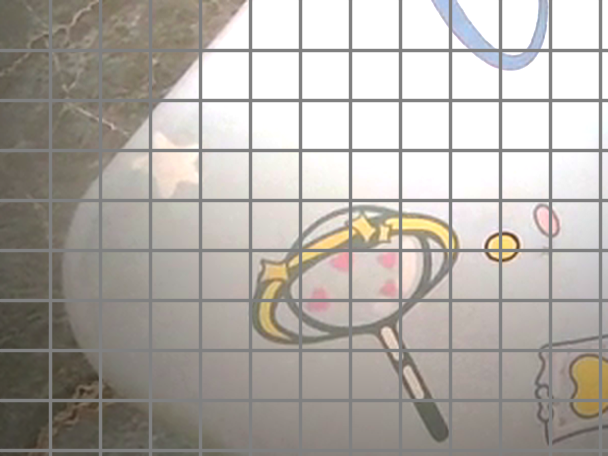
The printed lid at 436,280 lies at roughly 0.088 m from the camera.
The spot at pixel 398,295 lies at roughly 0.087 m from the camera.
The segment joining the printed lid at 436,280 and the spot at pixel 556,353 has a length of 0.017 m.
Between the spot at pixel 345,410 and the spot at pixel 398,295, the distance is 0.014 m.
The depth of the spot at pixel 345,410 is 0.085 m.
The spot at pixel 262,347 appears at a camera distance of 0.085 m.
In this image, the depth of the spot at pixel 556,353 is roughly 0.090 m.
